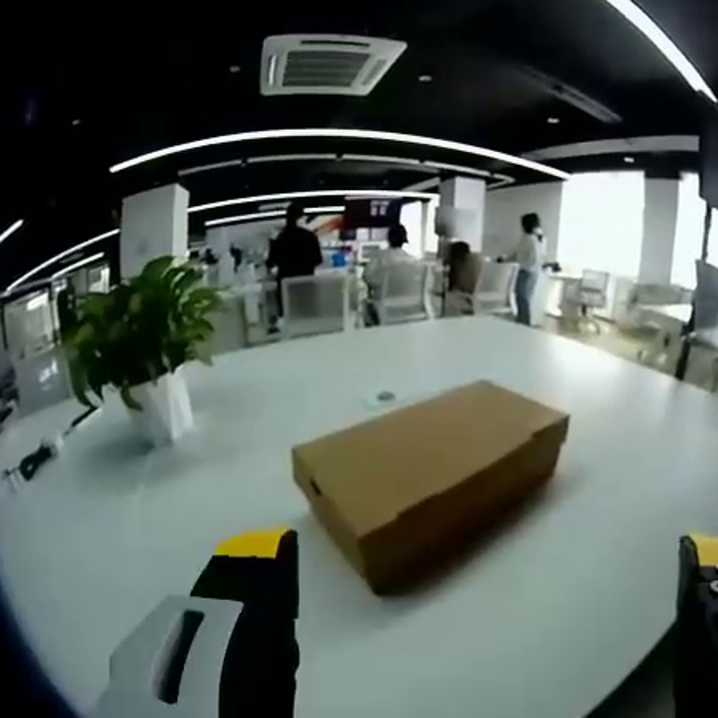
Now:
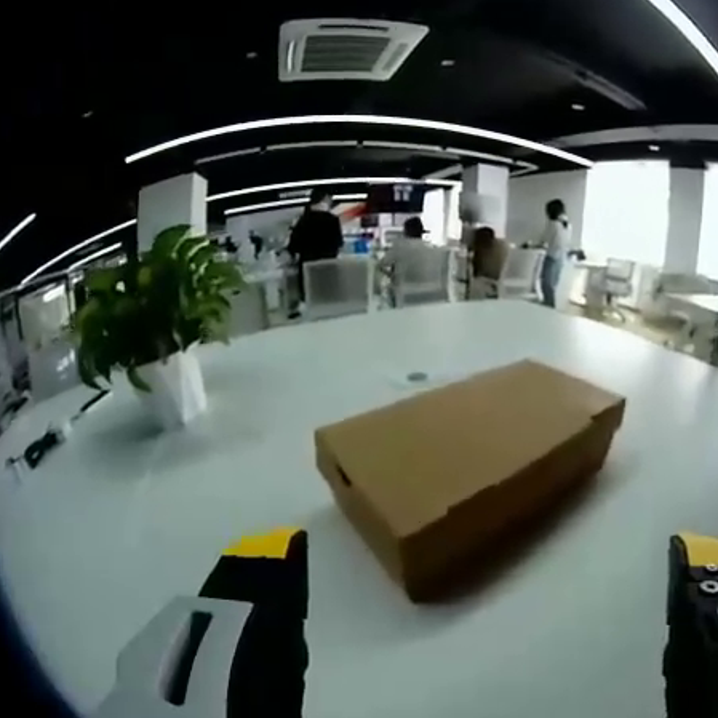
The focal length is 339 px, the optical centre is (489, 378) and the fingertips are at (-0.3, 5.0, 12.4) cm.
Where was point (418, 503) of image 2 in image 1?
[375, 509]
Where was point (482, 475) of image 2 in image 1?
[429, 485]
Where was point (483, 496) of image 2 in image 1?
[429, 503]
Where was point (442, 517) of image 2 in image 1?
[392, 521]
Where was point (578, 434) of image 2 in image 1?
[515, 450]
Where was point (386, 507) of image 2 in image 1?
[349, 512]
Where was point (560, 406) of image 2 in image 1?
[504, 424]
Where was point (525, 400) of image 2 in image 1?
[474, 419]
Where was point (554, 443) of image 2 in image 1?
[493, 458]
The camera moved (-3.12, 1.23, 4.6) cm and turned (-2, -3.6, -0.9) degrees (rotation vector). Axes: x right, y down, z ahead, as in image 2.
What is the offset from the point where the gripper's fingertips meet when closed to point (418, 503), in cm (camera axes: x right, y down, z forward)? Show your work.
Match in image 1: (375, 509)
Lens distortion: too large to triangulate
Depth by eye ≈ 21.4 cm
Right of the camera ≈ -4.8 cm
Down from the camera ≈ 8.4 cm
Offset = (right, down, depth) − fingertips = (-4.8, 8.4, 21.4) − (-0.3, 5.0, 12.4) = (-4.5, 3.4, 9.0) cm
Between the fingers? no
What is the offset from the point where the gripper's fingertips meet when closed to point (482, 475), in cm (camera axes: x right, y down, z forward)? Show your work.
Match in image 1: (429, 485)
Lens distortion: too large to triangulate
Depth by eye ≈ 24.5 cm
Right of the camera ≈ -0.6 cm
Down from the camera ≈ 7.2 cm
Offset = (right, down, depth) − fingertips = (-0.6, 7.2, 24.5) − (-0.3, 5.0, 12.4) = (-0.3, 2.2, 12.1) cm
Between the fingers? no
